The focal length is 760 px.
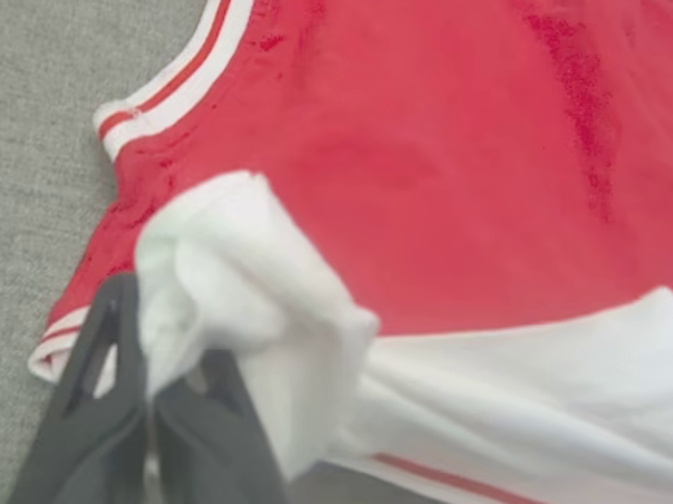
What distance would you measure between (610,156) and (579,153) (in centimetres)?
1.1

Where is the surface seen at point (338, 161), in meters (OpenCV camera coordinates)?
(0.000, -0.029, 0.247)

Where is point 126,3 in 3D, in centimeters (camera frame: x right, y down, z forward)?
(-7.4, -8.8, 25.9)

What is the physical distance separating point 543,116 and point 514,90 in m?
0.016

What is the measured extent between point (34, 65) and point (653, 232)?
23.2cm

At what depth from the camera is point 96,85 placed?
23.0 cm

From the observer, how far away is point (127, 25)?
0.253 metres

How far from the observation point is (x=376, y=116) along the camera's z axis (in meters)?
0.261

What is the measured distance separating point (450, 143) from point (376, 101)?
3.1 centimetres

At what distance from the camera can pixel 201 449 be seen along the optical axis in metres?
0.074

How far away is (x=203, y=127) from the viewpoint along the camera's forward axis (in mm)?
237

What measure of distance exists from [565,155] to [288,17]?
12.0 centimetres

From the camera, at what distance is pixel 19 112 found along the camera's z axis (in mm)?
212

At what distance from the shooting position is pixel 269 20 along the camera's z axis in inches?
10.98

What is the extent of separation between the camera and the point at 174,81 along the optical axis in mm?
242

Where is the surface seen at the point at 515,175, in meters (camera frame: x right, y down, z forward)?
(0.063, -0.028, 0.291)

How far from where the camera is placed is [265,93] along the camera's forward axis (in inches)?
10.17

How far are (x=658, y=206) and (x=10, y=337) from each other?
249 millimetres
